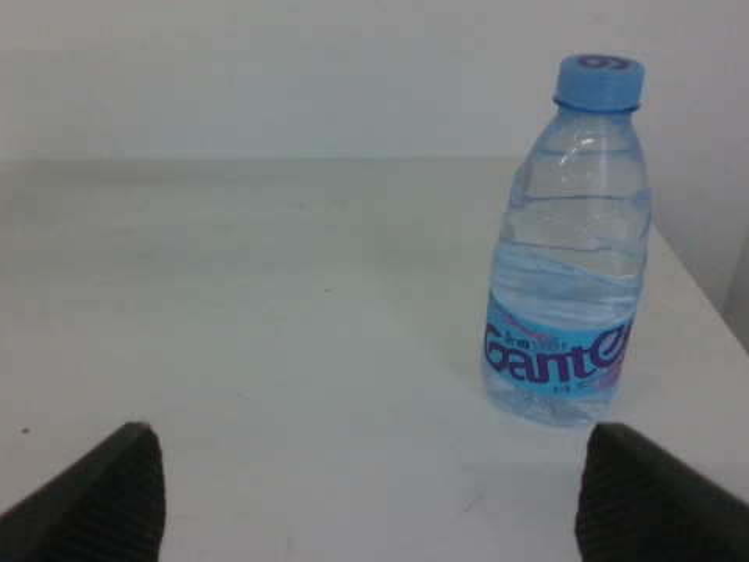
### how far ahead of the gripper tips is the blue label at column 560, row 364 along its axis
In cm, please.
Approximately 18.1 centimeters.

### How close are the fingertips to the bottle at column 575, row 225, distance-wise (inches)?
Something like 7.8 inches.

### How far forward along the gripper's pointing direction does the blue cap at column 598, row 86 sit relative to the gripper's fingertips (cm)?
Close to 16.8 centimeters.

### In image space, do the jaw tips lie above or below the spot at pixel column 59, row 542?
The jaw tips appear above the spot at pixel column 59, row 542 in the image.

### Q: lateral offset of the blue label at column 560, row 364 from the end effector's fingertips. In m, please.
0.092 meters right, approximately.

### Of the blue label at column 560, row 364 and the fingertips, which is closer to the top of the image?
The blue label at column 560, row 364 is closer to the top edge than the fingertips.

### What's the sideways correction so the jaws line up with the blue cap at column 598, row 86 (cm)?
Maybe 8.8 centimeters right.

